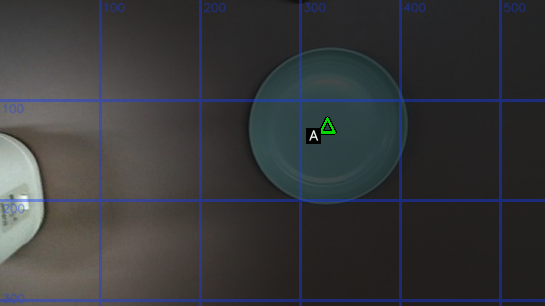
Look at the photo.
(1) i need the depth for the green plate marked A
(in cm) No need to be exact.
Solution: 60 cm.
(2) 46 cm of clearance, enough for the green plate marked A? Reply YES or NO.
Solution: YES.
